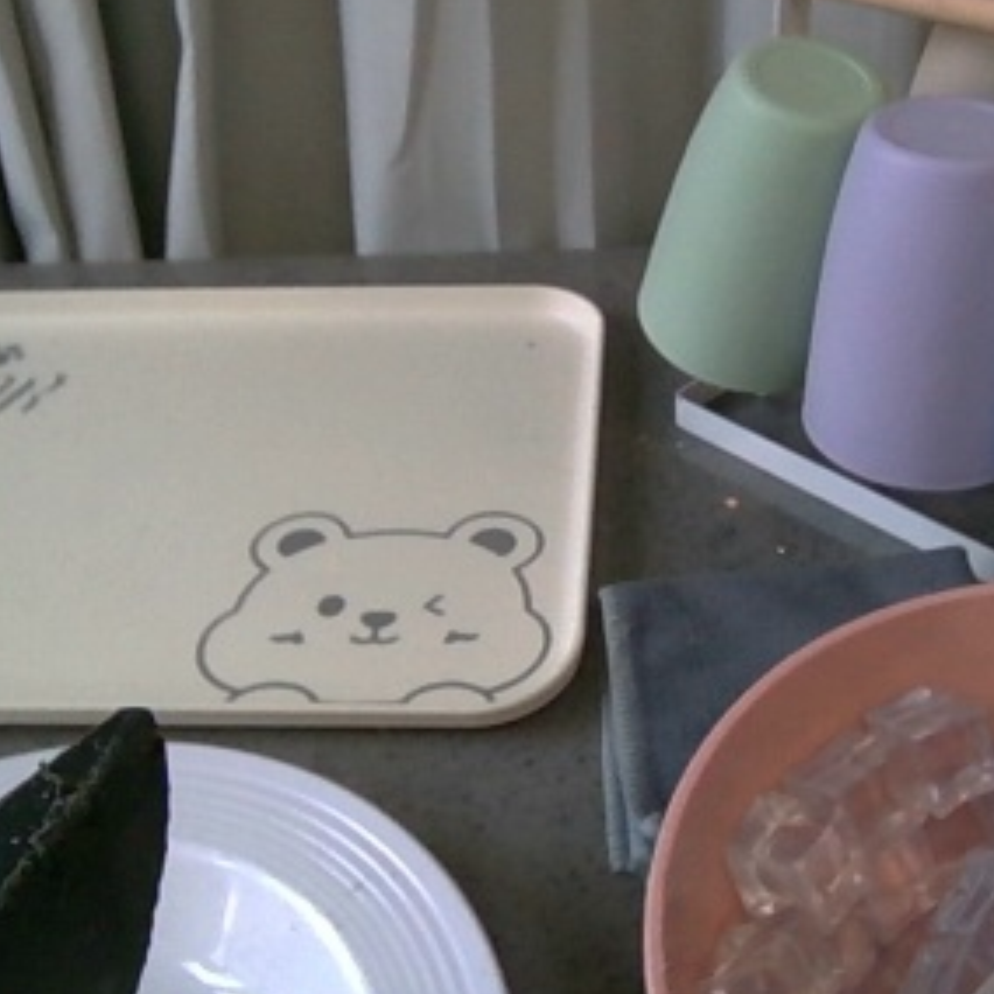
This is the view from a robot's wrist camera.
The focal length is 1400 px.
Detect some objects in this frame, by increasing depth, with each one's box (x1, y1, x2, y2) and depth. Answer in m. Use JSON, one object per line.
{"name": "clear ice cube", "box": [728, 791, 861, 924], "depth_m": 0.290}
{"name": "gray cloth", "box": [598, 550, 973, 872], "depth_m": 0.431}
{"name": "green cup", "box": [637, 38, 886, 396], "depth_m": 0.468}

